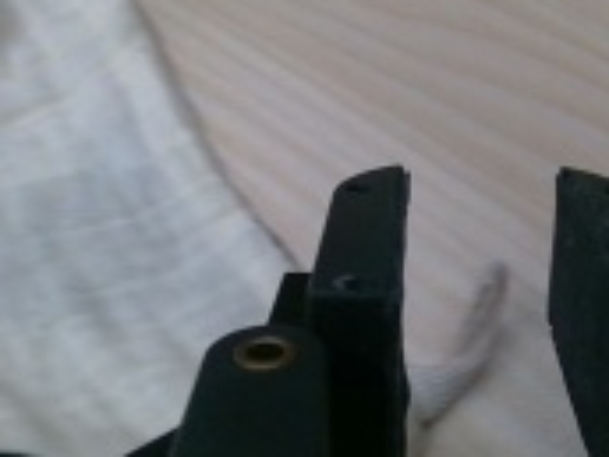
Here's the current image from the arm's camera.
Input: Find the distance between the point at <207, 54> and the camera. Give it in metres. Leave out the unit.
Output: 0.199
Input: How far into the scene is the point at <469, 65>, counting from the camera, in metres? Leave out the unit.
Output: 0.188
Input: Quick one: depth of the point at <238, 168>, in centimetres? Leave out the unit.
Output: 18.1
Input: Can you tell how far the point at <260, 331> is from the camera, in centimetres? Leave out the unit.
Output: 7.5
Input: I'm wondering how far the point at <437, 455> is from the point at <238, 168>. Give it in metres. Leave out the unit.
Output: 0.078
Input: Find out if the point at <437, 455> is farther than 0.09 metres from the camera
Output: yes
